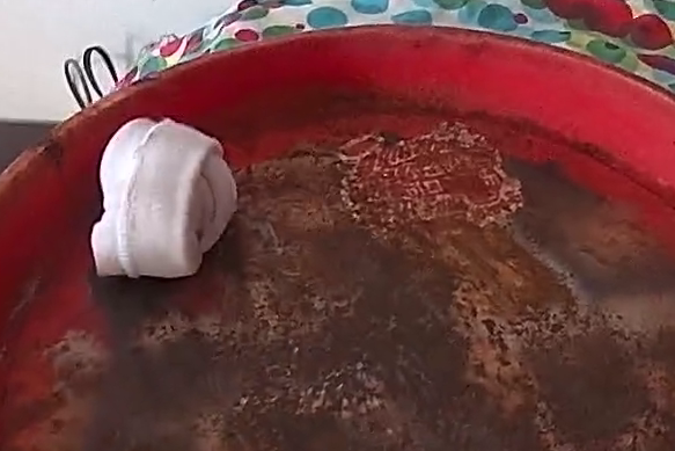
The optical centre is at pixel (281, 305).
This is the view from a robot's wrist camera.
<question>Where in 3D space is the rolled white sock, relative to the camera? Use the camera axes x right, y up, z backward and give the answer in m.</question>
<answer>-0.037, 0.038, -0.233</answer>
